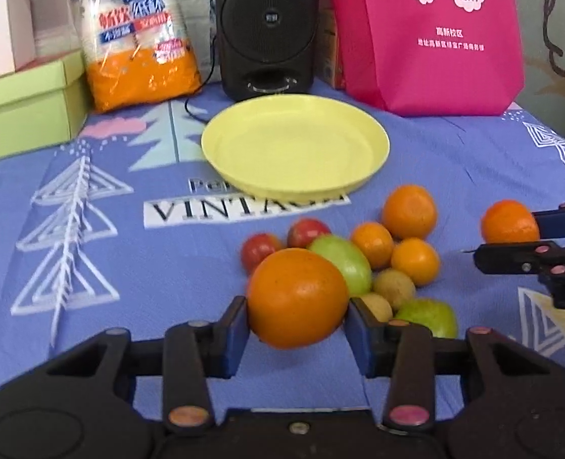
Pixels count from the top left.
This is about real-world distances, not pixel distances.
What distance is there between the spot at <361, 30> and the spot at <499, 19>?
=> The segment joining the spot at <361, 30> and the spot at <499, 19> has a length of 25 centimeters.
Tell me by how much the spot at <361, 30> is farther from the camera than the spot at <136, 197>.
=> Relative to the camera, the spot at <361, 30> is deeper than the spot at <136, 197> by 9 centimeters.
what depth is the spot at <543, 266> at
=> From the lens, the spot at <543, 266> is about 15 centimeters away.
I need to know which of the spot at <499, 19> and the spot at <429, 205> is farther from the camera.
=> Between the spot at <499, 19> and the spot at <429, 205>, the more distant from the lens is the spot at <499, 19>.
